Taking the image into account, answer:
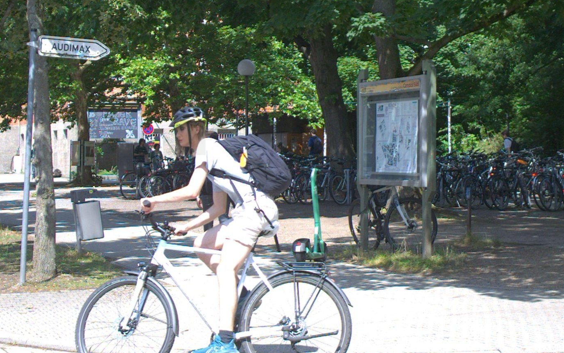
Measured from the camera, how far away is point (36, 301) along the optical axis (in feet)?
44.8

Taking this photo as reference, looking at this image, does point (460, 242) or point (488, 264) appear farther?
point (460, 242)

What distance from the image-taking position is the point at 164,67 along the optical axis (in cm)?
4728

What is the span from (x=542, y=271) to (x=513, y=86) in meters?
31.0

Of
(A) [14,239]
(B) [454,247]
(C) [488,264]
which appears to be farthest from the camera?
(A) [14,239]

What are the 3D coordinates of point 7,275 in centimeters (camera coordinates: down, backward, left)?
(113, -1605, 315)

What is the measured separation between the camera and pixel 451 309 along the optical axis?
12255 mm

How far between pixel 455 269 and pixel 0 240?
8.95 metres

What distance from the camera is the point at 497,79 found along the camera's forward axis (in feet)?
178

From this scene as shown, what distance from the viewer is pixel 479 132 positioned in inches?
2170

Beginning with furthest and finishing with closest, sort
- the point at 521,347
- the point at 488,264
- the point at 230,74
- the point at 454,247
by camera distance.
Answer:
the point at 230,74, the point at 454,247, the point at 488,264, the point at 521,347

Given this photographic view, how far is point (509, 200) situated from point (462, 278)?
43.7ft

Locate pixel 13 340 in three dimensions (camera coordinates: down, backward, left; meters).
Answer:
(1.31, -11.33, 2.18)

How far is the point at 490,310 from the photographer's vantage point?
12.2m

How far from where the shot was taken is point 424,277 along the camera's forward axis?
586 inches

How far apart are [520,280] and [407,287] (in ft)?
4.12

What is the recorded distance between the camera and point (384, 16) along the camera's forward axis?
2303cm

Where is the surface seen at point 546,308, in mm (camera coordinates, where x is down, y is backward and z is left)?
(1114, -12057, -2259)

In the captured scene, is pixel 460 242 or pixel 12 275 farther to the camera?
pixel 460 242

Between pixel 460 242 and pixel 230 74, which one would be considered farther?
pixel 230 74

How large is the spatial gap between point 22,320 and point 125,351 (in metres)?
3.65

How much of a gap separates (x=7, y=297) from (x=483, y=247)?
22.1 ft

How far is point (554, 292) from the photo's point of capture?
13176 millimetres
